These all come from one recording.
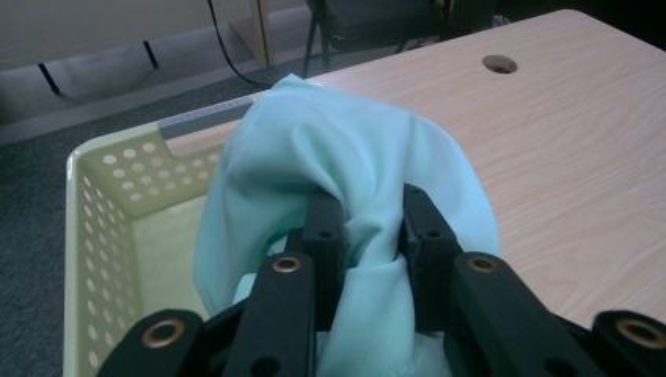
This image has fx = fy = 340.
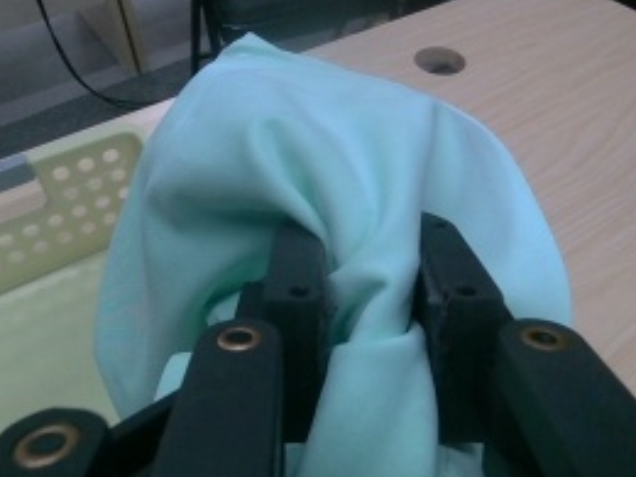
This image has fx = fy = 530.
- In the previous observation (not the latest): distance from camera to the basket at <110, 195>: 28.6 centimetres
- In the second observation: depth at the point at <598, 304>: 33.7 centimetres
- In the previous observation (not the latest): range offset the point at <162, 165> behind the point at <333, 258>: 21.8 centimetres
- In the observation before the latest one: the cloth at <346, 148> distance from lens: 10.1 centimetres
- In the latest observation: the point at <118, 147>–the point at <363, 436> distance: 28.8 centimetres
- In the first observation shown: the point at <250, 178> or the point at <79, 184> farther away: the point at <79, 184>
